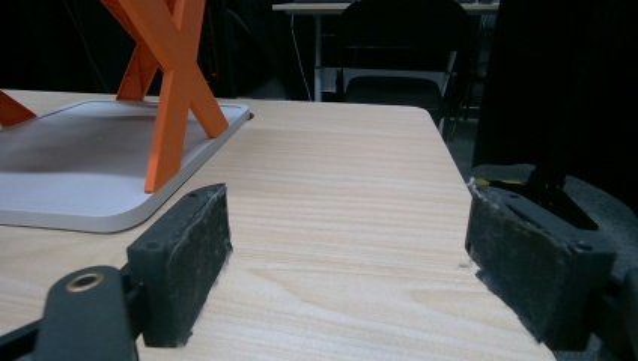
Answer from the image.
Who's closer to the camera, pixel <437, 295> or pixel <264, 232>?
Answer: pixel <437, 295>
Which is farther away in this picture, pixel <539, 266> or pixel <240, 42>?
Answer: pixel <240, 42>
Which of pixel <173, 196> or pixel <470, 300> is the shorter distance from the camera?
Answer: pixel <470, 300>
Under 400 millimeters from the camera, pixel <268, 282>? Yes or no?
Answer: yes
